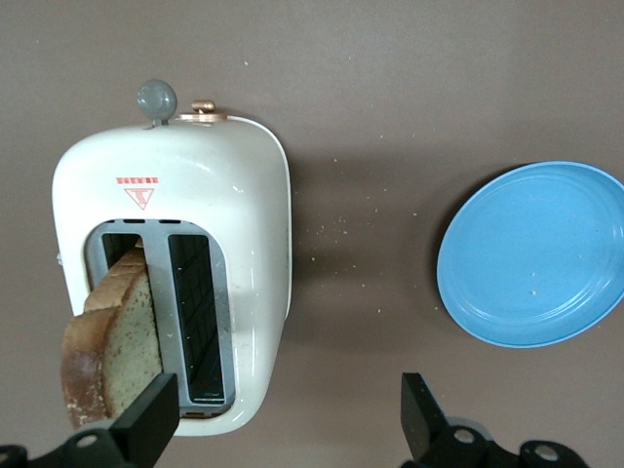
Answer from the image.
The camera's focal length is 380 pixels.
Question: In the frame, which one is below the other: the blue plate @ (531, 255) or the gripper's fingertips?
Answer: the gripper's fingertips

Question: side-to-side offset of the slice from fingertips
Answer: left: 0.096 m

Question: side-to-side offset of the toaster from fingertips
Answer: left: 0.059 m

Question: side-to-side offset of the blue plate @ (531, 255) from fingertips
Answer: right: 0.234 m

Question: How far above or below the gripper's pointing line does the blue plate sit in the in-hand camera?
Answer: up: 0.024 m

